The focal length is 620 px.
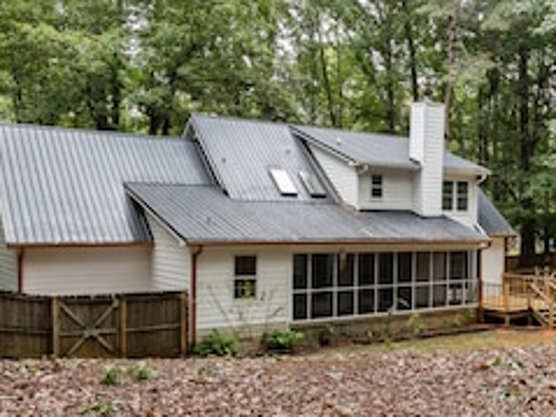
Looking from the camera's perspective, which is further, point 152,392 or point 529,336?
point 529,336

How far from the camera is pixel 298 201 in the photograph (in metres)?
17.0

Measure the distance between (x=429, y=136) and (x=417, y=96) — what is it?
10.1m

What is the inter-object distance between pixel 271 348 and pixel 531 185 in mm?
14909

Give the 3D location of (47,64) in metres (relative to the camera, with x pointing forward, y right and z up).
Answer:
(20.60, -7.00, 4.45)

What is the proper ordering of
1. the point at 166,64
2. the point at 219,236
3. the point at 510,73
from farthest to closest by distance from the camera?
the point at 510,73 > the point at 166,64 > the point at 219,236

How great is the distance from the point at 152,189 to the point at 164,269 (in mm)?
2253

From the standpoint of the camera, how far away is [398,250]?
16.8m

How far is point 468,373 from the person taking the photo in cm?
717

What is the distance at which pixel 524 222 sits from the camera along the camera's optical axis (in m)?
26.3

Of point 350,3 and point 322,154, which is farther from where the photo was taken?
point 350,3

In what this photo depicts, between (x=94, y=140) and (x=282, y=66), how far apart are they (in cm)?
1094

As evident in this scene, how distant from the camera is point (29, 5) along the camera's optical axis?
794 inches

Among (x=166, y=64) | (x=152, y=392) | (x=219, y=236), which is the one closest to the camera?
(x=152, y=392)

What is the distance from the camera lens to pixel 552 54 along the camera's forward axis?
26.6 meters

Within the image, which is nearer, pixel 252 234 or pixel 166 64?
pixel 252 234

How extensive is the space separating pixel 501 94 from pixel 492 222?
414 inches

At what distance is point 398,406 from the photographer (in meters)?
5.80

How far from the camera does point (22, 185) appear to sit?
14.5 meters

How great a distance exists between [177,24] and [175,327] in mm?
11252

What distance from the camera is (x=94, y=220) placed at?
14.4 m

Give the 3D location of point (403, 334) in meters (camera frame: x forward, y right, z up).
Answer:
(16.35, 3.48, -3.42)

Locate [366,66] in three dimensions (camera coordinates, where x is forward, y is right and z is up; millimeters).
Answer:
(29482, 4396, 6712)
